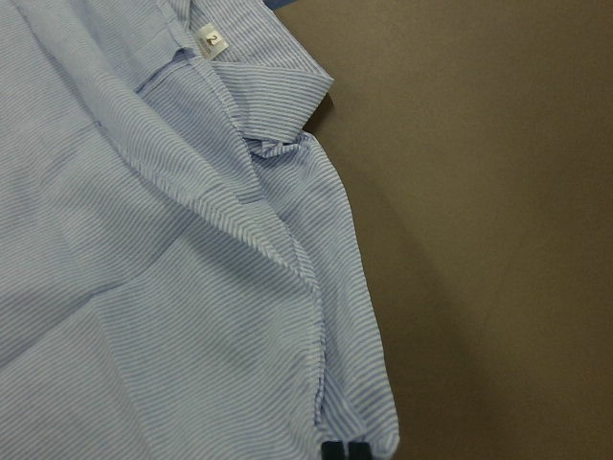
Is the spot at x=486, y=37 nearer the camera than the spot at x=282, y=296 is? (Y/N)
N

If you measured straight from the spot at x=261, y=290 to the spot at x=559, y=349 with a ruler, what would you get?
15 cm

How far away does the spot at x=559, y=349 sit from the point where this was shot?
22 cm

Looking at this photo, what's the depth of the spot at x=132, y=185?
23 cm

